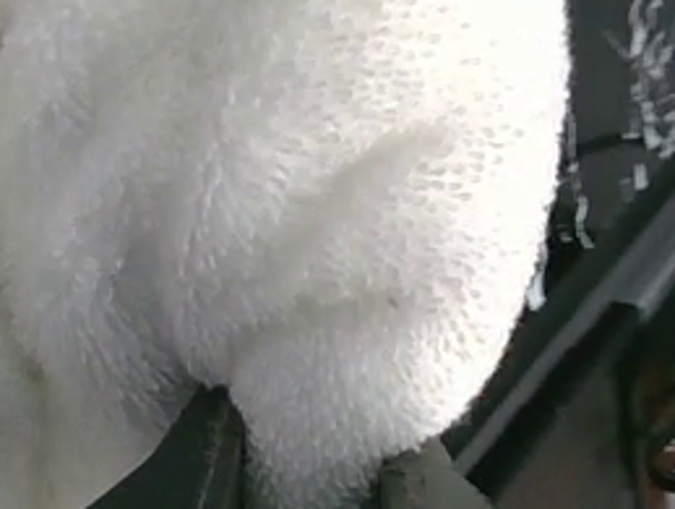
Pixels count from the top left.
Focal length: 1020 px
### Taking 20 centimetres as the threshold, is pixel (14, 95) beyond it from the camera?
No.

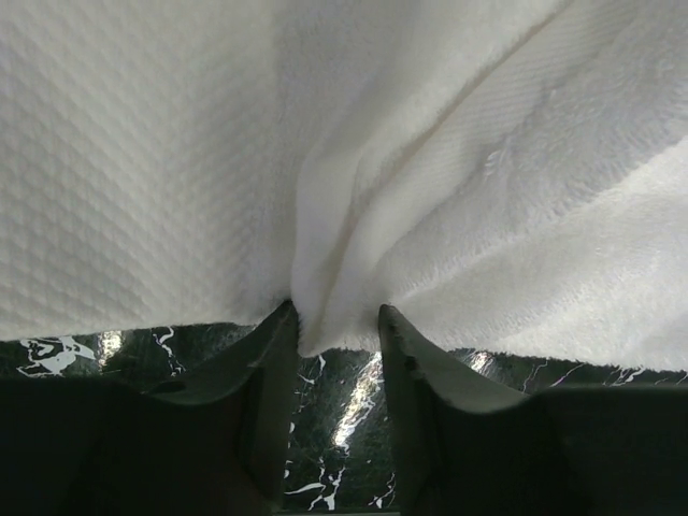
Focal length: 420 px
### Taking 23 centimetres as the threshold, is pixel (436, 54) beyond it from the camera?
No.

